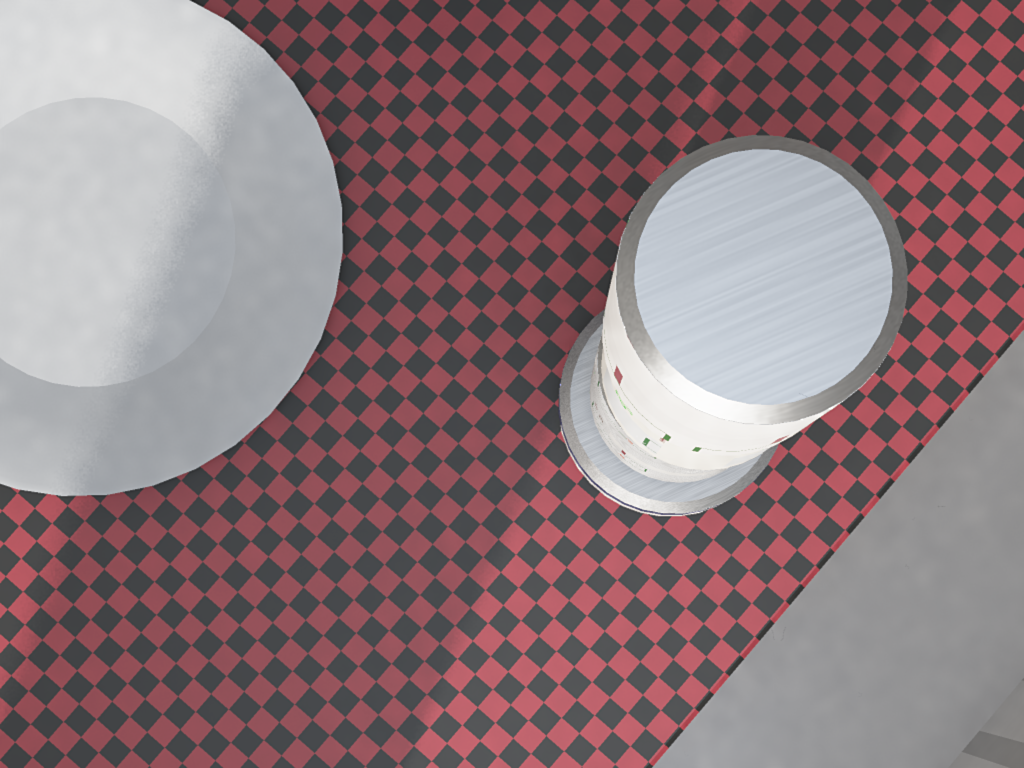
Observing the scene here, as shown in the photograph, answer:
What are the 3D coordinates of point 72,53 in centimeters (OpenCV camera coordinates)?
(-17.0, -12.8, 96.5)

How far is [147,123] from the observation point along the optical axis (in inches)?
38.14

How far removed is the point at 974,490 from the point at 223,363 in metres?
0.736

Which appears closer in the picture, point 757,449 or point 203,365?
point 757,449

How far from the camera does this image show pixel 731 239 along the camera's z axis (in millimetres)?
562

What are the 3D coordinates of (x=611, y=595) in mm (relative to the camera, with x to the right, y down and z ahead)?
(38, 81, 955)

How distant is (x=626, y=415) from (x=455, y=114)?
10.03 inches

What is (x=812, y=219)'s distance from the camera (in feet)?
1.845

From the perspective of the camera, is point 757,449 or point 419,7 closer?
point 757,449

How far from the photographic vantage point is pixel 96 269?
3.163 feet

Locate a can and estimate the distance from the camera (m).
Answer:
(751, 294), 0.561 m

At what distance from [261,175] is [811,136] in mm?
213

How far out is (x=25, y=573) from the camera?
0.958 metres

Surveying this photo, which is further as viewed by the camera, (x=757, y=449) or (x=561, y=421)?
(x=561, y=421)

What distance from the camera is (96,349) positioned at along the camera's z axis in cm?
96.1

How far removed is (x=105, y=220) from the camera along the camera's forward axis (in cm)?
96.6

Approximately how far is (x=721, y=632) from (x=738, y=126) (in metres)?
0.196

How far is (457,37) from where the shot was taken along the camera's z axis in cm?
97.5
